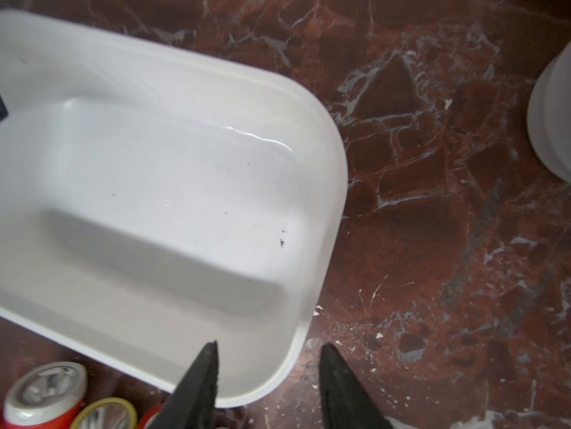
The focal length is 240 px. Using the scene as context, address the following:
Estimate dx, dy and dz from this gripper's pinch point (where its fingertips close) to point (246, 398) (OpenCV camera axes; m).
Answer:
(-0.014, 0.039, 0.030)

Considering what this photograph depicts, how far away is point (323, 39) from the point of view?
0.578 ft

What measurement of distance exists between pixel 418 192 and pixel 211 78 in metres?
0.15

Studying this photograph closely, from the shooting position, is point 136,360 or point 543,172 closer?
point 136,360

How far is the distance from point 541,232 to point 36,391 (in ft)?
1.25

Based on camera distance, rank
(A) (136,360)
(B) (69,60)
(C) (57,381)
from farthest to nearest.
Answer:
1. (C) (57,381)
2. (B) (69,60)
3. (A) (136,360)

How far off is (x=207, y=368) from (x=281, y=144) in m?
0.14

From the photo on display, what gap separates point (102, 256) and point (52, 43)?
144mm

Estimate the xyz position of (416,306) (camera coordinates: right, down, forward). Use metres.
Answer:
(0.093, 0.062, 0.181)

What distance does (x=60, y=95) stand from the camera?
175 millimetres

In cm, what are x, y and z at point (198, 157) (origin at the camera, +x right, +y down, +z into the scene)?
(-6.8, -4.1, 18.3)

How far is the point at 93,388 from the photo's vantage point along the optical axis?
20.4 cm

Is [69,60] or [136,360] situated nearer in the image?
[136,360]

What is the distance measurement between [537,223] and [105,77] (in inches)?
12.29

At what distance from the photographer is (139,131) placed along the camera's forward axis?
186mm

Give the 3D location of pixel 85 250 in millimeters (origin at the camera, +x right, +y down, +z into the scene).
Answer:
(-172, 29, 193)

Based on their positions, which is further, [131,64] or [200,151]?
[200,151]

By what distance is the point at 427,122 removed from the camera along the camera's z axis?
17.4cm

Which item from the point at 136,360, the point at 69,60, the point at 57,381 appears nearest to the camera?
the point at 136,360

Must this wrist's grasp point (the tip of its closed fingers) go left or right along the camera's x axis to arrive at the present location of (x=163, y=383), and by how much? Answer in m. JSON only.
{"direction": "left", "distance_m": 0.060}

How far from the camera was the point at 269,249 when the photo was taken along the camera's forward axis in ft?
0.60

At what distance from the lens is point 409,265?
18.0cm

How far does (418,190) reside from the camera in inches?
6.97

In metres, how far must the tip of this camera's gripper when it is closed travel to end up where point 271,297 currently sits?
0.09

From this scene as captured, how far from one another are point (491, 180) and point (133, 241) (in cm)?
26.8

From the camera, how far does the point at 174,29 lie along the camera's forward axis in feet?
0.60

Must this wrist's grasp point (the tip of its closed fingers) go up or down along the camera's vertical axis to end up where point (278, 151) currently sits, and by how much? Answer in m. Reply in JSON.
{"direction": "up", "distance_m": 0.095}
